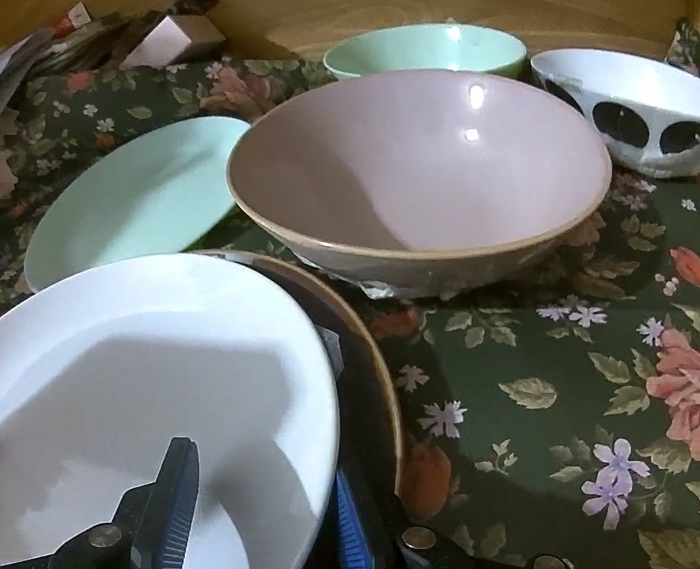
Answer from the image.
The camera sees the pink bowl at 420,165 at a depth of 9.0 inches.
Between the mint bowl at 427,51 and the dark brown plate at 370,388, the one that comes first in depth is the dark brown plate.
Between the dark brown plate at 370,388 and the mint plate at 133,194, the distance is 9.8 inches.
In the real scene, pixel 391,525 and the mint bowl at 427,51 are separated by 14.0 inches, point to point.
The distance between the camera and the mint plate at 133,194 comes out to 11.6 inches.
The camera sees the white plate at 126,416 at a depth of 5.4 inches.
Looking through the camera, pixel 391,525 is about 3.2 inches away.
